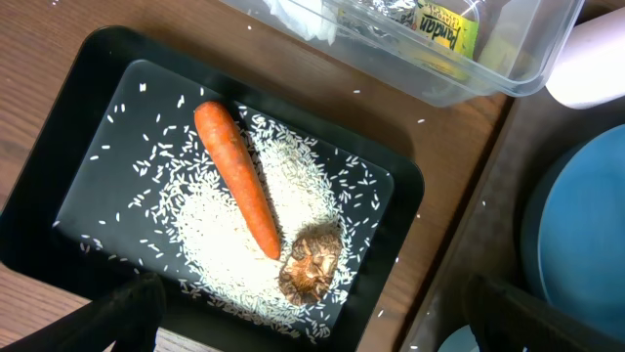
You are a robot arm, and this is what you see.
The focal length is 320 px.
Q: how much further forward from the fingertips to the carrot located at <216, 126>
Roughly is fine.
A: 0.16 meters
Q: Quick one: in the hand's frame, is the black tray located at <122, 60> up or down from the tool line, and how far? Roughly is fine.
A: Up: 0.04 meters
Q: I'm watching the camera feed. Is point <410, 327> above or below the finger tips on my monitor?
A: Below
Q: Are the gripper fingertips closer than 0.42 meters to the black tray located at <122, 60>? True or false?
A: True
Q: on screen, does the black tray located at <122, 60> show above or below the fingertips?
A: Above
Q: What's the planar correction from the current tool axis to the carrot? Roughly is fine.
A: Left: 0.07 meters and up: 0.00 meters
